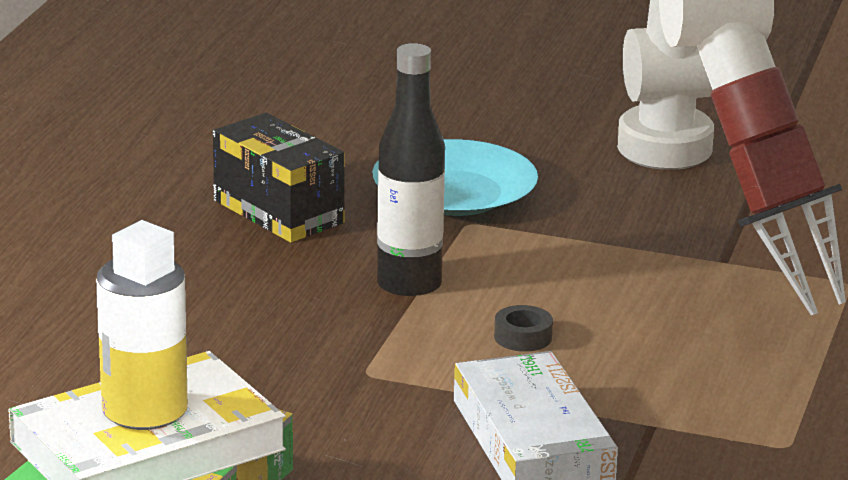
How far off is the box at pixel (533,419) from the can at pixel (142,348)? approx. 0.36 m
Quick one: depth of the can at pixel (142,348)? approx. 2.02 m
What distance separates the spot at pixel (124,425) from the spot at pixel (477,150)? approx. 0.75 m
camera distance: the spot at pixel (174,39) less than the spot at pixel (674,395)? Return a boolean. false
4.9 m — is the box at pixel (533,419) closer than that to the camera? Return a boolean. true
